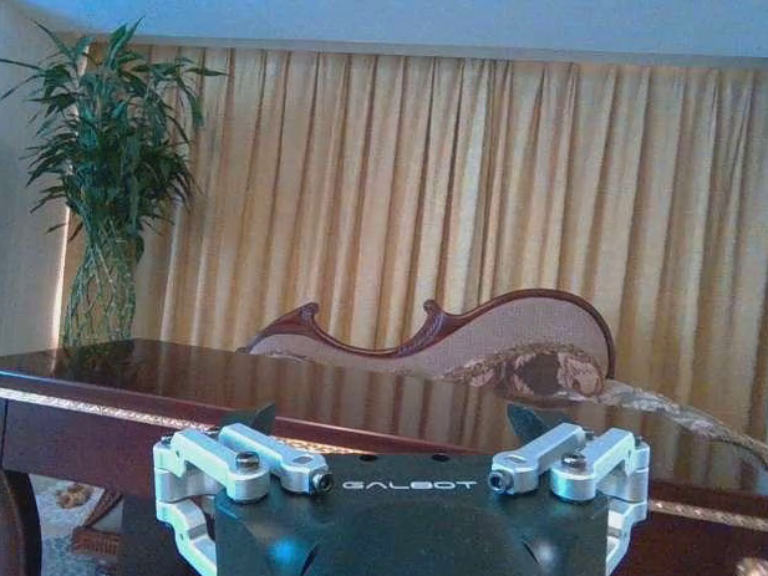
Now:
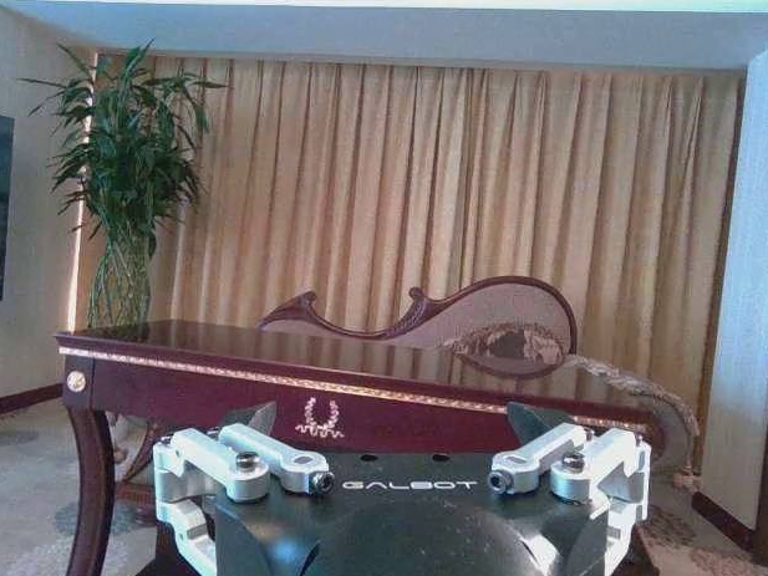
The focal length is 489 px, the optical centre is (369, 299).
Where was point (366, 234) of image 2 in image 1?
[376, 240]
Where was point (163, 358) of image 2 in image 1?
[98, 401]
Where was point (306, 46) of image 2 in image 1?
[314, 32]
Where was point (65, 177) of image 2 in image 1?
[41, 171]
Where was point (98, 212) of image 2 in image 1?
[79, 210]
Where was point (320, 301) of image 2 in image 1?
[324, 313]
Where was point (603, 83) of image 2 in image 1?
[640, 77]
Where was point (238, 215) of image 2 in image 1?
[236, 218]
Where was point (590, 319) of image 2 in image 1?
[625, 338]
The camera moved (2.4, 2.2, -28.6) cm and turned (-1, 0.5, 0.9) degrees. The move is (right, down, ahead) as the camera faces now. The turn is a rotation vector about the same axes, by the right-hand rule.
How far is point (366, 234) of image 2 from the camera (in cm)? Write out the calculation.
Match in image 1: (376, 240)
Lens distortion: small
Without the rotation = (376, 240) rotated by (1, -0.5, -0.9) degrees = (371, 231)
Disparity in x = 371 − 366 = 5 px, too small to triangulate
Depth by eye ≈ 307.2 cm
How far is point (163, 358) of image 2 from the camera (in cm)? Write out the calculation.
Match in image 1: (98, 401)
Lens distortion: small
Without the rotation = (98, 401) rotated by (1, -0.5, -0.9) degrees = (95, 397)
Disparity in x = 95 − 163 = -68 px
Pixels from centre = 95 − 369 = -274 px
Depth = (focal length × move right − pixels from centre × move ahead) ÷ disparity = (489 × 2.4 − (-274) × (-28.6)) ÷ (-68) = (1173.6 − 7836.4) ÷ (-68) = -6662.8 ÷ (-68) = 98.0 cm
